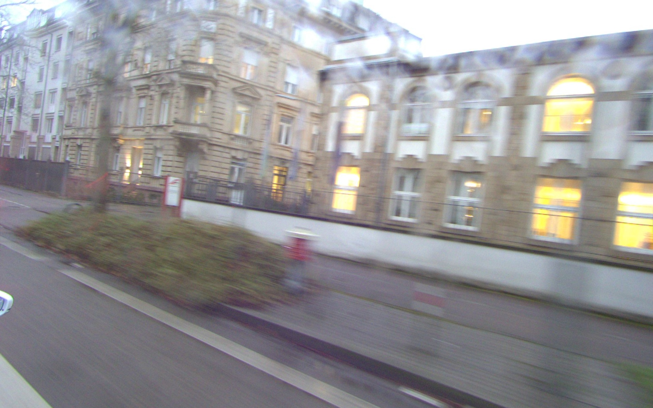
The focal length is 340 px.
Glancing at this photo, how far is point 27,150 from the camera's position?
37842 mm

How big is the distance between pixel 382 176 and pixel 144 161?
19168 millimetres

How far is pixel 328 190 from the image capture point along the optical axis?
16831mm

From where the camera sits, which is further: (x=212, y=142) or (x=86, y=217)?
(x=212, y=142)

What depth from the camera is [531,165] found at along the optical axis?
12353mm

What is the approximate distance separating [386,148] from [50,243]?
12.2 metres

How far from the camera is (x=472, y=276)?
760cm

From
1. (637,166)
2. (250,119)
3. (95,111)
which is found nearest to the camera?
(250,119)

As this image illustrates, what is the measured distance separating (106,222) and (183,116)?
17503 millimetres

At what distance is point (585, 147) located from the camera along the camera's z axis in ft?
10.5

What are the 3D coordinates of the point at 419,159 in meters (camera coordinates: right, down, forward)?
(3.95, -2.23, 14.49)

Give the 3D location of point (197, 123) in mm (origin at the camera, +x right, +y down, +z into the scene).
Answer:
(-8630, -5668, 22191)

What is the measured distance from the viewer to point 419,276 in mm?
8074

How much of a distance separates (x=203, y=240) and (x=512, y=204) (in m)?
11.2

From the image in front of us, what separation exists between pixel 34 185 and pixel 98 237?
19.9m

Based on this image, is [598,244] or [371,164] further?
[371,164]

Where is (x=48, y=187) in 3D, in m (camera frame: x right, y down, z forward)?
(-16.91, -1.52, 20.31)

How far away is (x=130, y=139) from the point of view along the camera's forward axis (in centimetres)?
2670

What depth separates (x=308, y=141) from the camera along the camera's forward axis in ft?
89.0

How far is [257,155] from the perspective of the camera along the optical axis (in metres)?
24.7

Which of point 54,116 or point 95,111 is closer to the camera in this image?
point 95,111

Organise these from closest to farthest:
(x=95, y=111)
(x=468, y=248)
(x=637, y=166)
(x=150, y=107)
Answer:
(x=468, y=248)
(x=637, y=166)
(x=150, y=107)
(x=95, y=111)

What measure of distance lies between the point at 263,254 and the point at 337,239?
4.03 metres
